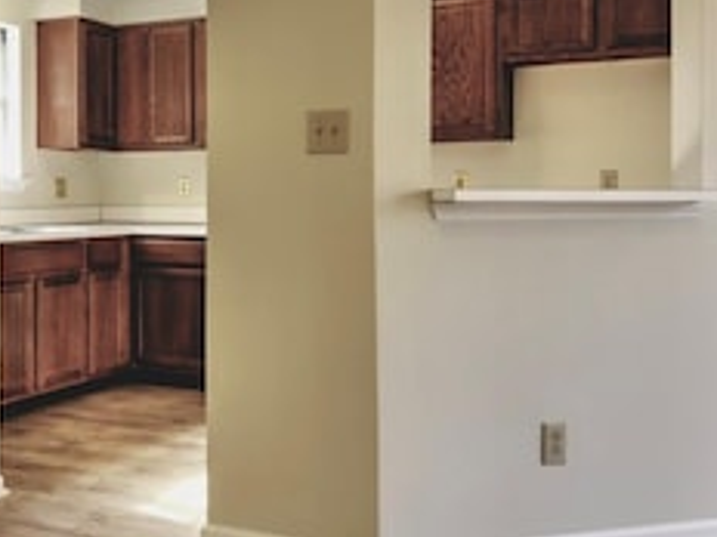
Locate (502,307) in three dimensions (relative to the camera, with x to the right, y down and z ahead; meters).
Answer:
(0.39, 0.10, 2.98)

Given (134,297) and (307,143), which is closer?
(307,143)

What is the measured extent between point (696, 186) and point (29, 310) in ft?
9.65

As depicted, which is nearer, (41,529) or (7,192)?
(41,529)

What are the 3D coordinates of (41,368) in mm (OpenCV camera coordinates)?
(-1548, 497, 4675)

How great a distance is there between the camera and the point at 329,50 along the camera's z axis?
2792mm

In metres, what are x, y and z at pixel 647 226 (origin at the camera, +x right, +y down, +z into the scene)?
(0.82, -0.13, 3.16)

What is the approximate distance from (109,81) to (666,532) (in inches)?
159

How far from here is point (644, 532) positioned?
3.22 metres

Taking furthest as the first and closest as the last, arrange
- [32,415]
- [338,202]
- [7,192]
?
[7,192], [32,415], [338,202]

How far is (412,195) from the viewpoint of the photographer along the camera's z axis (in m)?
2.84

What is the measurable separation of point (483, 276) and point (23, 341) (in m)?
2.52

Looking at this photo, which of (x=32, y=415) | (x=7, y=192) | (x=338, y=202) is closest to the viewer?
(x=338, y=202)

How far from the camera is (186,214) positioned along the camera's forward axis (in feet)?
19.8

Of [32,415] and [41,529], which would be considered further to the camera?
[32,415]

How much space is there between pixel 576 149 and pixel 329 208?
9.08 feet

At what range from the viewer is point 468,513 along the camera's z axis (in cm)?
298

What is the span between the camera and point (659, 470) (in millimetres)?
3250

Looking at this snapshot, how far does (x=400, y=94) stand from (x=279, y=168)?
1.30 feet

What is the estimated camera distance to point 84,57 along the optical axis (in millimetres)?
5619

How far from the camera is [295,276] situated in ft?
9.45

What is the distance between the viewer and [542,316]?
3036 mm

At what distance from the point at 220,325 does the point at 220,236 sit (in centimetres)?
27
